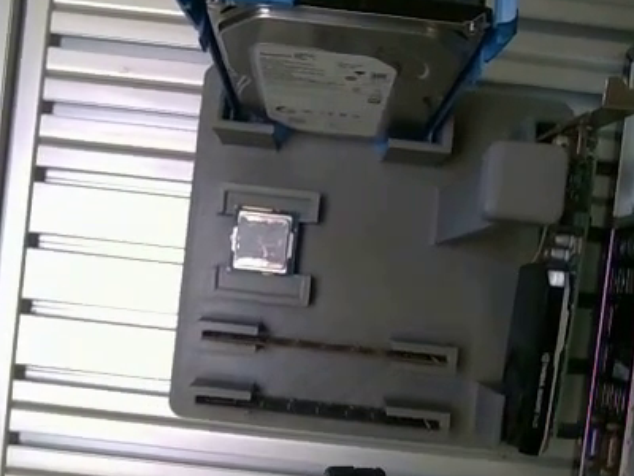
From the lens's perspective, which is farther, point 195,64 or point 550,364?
point 195,64

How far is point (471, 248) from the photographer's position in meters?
0.364

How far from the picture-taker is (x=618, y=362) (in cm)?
33.2

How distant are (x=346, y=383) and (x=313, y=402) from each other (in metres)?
0.022

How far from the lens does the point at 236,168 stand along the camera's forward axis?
1.198ft

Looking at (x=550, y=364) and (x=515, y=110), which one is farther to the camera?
(x=515, y=110)

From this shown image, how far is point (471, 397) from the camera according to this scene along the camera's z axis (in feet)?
1.171

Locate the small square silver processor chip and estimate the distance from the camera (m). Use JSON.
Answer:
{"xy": [265, 243], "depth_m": 0.351}

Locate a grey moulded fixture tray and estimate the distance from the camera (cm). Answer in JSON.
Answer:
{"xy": [469, 305], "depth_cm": 36.1}

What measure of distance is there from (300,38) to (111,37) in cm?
18.5

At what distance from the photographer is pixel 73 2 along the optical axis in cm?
38.0

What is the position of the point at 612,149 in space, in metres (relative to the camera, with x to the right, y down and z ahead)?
(0.175, -0.052, 0.377)

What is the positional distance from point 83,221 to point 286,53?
0.182 m

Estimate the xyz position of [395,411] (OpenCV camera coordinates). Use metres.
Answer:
(0.043, 0.095, 0.336)

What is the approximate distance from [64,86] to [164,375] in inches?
7.10

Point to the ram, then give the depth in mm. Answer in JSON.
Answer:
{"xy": [325, 340], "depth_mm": 358}

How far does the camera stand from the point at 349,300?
360mm

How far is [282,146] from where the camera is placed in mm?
366

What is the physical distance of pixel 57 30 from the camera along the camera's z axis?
1.244ft
